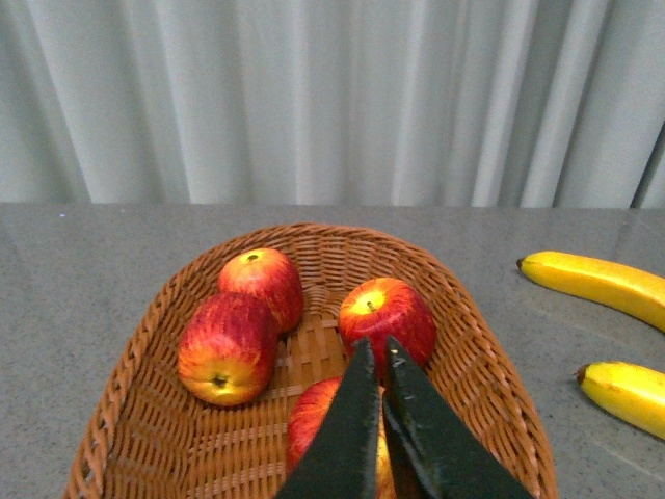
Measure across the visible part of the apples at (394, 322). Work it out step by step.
Actual size ≈ 6.5 cm
Edges: (343, 343), (430, 309)
Size in pixels = √((430 − 343)² + (343 − 309)²) = 93 px
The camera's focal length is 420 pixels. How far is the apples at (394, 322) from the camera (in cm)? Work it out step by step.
Distance = focal length × actual size ÷ size in pixels = 420 × 6.5 ÷ 93 = 29.4 cm
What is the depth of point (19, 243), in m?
0.521
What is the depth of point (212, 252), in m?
0.368
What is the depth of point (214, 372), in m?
0.265
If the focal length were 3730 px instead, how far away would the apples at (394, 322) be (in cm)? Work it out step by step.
Distance = focal length × actual size ÷ size in pixels = 3730 × 6.5 ÷ 93 = 260.7 cm
